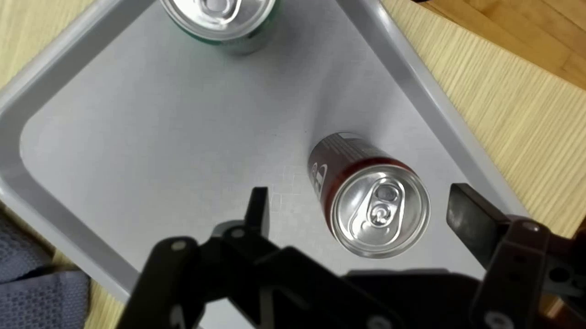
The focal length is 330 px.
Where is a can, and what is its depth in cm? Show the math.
Location: (371, 192)
Endpoints: (338, 241), (389, 156)
Apparent size = √((389 − 338)² + (241 − 156)²) = 99 px
Real size ≈ 5.3 cm
Distance from the camera = focal length × real size / apparent size = 330 × 5.3 / 99 = 17.7 cm
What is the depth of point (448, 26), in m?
0.260
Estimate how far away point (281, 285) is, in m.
0.084
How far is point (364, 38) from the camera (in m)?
0.253
